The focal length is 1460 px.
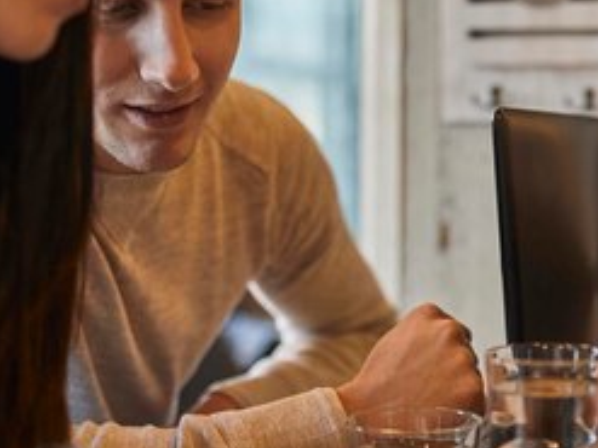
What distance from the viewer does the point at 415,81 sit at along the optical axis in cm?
335

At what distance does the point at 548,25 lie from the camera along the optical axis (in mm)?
3180

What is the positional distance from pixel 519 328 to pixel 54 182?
508 millimetres

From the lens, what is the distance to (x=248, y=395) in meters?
1.66

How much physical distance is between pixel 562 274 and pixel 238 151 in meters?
0.48

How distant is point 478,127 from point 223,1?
1.80 metres

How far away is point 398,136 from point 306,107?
0.36 m

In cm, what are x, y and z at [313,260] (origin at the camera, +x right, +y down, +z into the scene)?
(2, 5, 195)

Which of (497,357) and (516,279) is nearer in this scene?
(497,357)

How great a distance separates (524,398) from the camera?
3.23ft

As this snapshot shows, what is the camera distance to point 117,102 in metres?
1.52

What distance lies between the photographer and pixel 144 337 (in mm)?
1716

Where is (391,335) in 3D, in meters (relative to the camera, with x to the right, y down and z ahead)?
(0.08, 0.10, 1.34)

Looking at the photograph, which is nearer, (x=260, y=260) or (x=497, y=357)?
(x=497, y=357)

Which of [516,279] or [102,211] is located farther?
[102,211]

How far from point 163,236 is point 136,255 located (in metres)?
0.04

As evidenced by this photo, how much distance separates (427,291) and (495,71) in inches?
21.0

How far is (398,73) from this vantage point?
3357mm

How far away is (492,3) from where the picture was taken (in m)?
3.24

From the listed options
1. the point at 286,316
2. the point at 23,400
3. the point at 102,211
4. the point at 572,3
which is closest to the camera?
the point at 23,400

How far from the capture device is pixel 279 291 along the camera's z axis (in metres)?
1.96

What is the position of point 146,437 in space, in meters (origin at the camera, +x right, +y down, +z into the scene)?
(-0.12, 0.17, 1.23)

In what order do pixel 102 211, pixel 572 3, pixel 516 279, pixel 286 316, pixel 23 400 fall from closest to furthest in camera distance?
pixel 23 400
pixel 516 279
pixel 102 211
pixel 286 316
pixel 572 3
